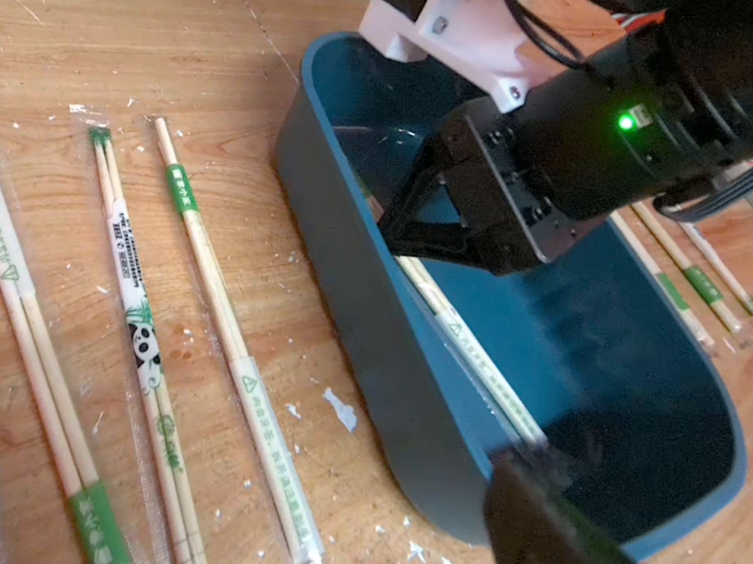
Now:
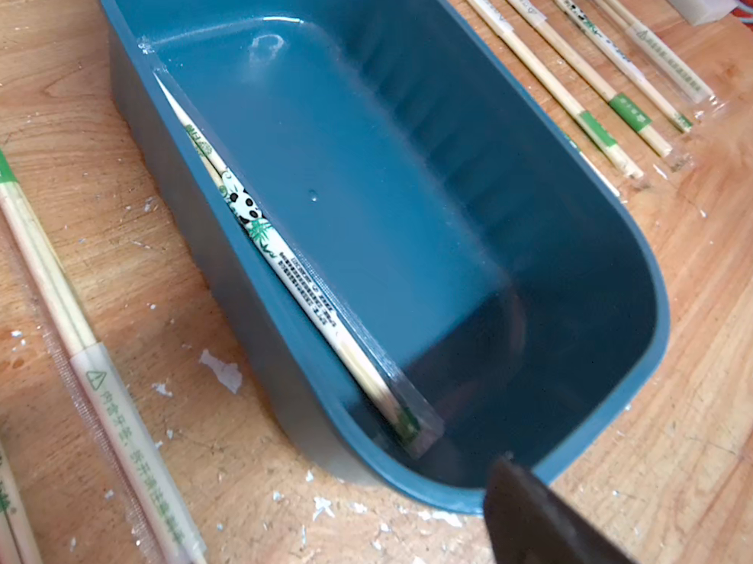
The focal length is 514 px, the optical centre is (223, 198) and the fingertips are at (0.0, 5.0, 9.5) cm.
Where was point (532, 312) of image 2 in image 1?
[610, 434]
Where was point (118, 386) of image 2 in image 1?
[264, 395]
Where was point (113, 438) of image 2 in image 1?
[257, 436]
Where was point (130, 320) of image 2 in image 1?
[272, 346]
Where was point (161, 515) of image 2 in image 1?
[290, 511]
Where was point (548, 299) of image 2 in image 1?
[626, 426]
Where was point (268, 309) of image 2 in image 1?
[419, 343]
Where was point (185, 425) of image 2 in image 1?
[308, 445]
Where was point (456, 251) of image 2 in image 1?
[542, 364]
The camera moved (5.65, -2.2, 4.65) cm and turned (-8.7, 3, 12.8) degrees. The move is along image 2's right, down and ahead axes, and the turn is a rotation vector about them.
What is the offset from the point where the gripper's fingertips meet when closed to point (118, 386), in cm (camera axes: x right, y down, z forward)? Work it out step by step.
Same point in image 1: (264, 395)
Lens distortion: small
With the camera's turn undone = (264, 395) rotated by (8.7, -3, -12.8) degrees = (268, 300)
Parallax in x = 268 − 118 = 150 px
Pixels from centre = 268 − 223 = 45 px
Depth = (focal length × move right − pixels from centre × move ahead) ÷ parallax = (514 × 5.65 − 45 × 4.65) ÷ 150 = (2904.1 − 209.25) ÷ 150 = 2694.85 ÷ 150 = 18.0 cm
Right of the camera ≈ -3.7 cm
Down from the camera ≈ 6.2 cm
From the fingertips = (right, down, depth) − fingertips = (-3.7, 6.2, 18.0) − (0.0, 5.0, 9.5) = (-3.7, 1.2, 8.5) cm
If I closed now, would that point be between the fingertips? no
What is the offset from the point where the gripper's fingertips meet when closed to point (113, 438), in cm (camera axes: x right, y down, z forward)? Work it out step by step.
Same point in image 1: (257, 436)
Lens distortion: small
With the camera's turn undone = (257, 436) rotated by (8.7, -3, -12.8) degrees = (270, 337)
Parallax in x = 270 − 113 = 157 px
Pixels from centre = 270 − 223 = 47 px
Depth = (focal length × move right − pixels from centre × move ahead) ÷ parallax = (514 × 5.65 − 47 × 4.65) ÷ 157 = (2904.1 − 218.55) ÷ 157 = 2685.55 ÷ 157 = 17.1 cm
Right of the camera ≈ -3.7 cm
Down from the camera ≈ 7.5 cm
From the fingertips = (right, down, depth) − fingertips = (-3.7, 7.5, 17.1) − (0.0, 5.0, 9.5) = (-3.7, 2.5, 7.6) cm
If I closed now, would that point be between the fingertips? no
